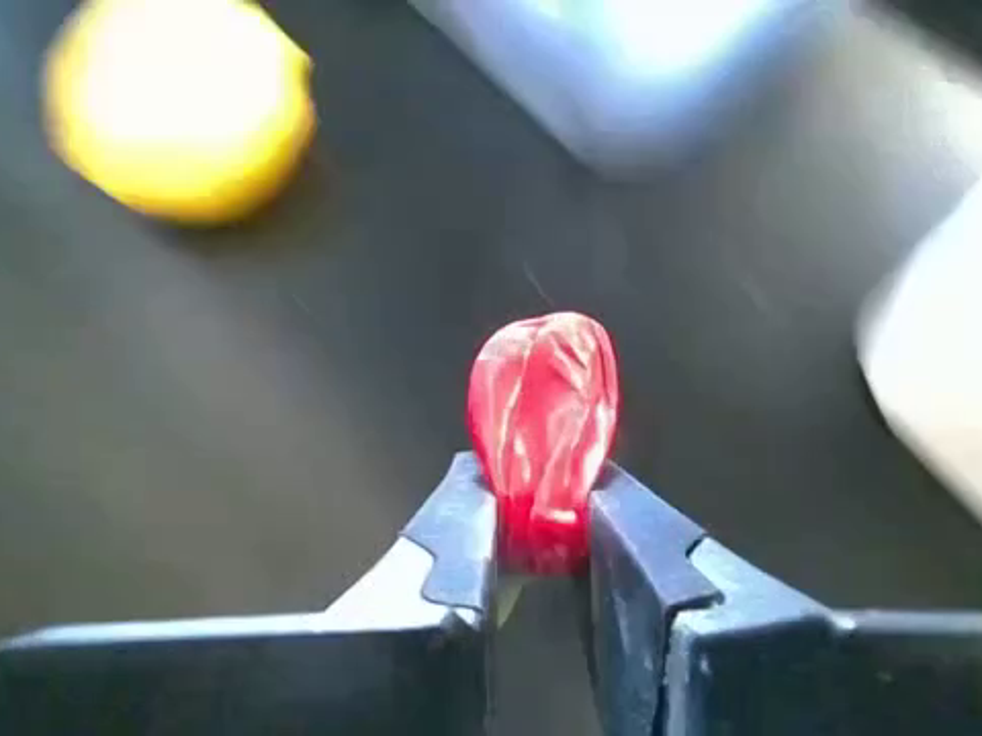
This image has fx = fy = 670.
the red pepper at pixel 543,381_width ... 2.0 cm
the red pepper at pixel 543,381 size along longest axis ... 4.0 cm
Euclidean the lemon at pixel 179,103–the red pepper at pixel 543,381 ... 14.3 cm
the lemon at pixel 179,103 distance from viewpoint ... 18.1 cm
